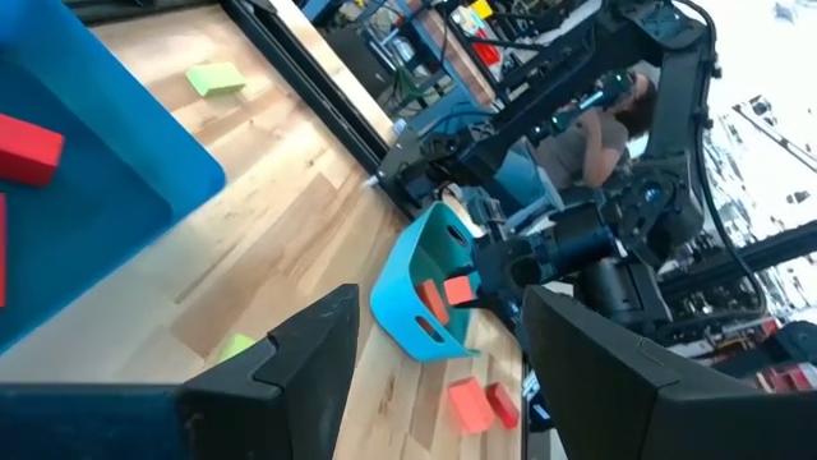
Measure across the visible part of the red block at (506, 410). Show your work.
True size: about 7.2 cm
Edge pixels: (490, 386), (516, 426)
Size in pixels = sqrt((516 - 490)^2 + (426 - 386)^2) = 48 px
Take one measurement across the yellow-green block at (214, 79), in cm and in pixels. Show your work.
True size: about 6.1 cm
Edge pixels: (190, 83), (242, 75)
Size in pixels = sqrt((242 - 190)^2 + (83 - 75)^2) = 53 px
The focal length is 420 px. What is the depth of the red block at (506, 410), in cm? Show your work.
Depth = focal length * true size / size in pixels = 420 * 7.2 / 48 = 63.0 cm
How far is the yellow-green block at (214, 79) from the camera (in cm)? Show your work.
Depth = focal length * true size / size in pixels = 420 * 6.1 / 53 = 48.3 cm
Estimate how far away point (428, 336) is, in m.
0.47
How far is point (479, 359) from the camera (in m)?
0.63
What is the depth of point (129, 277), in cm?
30.7
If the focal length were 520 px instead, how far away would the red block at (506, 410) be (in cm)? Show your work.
Depth = focal length * true size / size in pixels = 520 * 7.2 / 48 = 78.0 cm
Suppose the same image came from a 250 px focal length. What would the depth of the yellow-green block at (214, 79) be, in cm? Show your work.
Depth = focal length * true size / size in pixels = 250 * 6.1 / 53 = 28.8 cm
